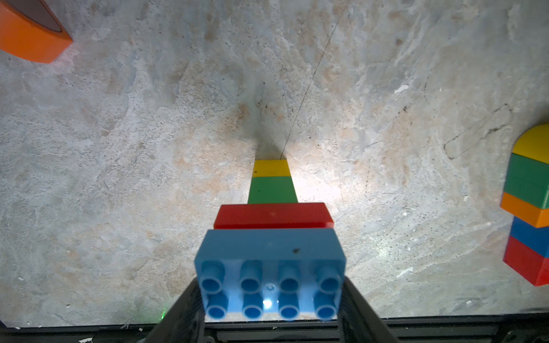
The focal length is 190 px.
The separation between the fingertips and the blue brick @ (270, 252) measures 2.3 cm.
